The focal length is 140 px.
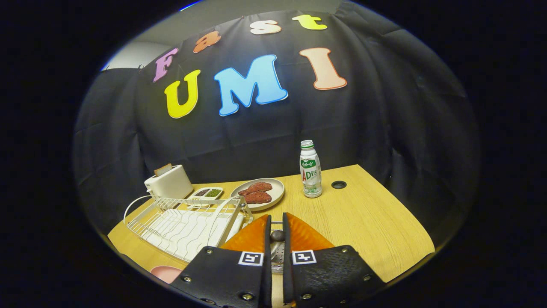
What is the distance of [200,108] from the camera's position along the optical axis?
2.089ft

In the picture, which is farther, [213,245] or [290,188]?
[290,188]

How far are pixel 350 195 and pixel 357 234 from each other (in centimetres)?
17.8

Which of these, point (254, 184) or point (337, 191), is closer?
point (337, 191)

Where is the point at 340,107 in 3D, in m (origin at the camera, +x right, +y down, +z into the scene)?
(0.296, -0.243, 0.541)

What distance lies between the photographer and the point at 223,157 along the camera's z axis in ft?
2.249

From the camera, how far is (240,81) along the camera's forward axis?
1.892 feet

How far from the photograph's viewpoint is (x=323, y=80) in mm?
520

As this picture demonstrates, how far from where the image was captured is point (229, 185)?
25.33 inches

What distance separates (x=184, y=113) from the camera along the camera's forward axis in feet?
2.145

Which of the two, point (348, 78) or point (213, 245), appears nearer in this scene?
point (213, 245)

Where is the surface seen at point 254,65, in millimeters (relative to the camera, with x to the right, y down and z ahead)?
(-95, -491, 545)

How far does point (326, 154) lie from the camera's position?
604 millimetres

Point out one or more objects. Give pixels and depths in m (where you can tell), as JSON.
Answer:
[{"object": "spoon", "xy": [277, 235]}, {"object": "wooden table", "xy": [368, 223], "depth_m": 0.227}, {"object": "white bottle", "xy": [311, 169], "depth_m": 0.379}, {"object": "white toaster", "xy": [168, 182], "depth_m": 0.467}, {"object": "pink plate", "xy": [166, 273]}, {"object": "white wire dish rack", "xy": [184, 224]}]

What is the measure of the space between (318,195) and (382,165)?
47.6 cm

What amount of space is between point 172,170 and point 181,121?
0.343m

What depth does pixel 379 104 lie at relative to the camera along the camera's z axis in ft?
1.640

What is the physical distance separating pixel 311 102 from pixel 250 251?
61.6 cm
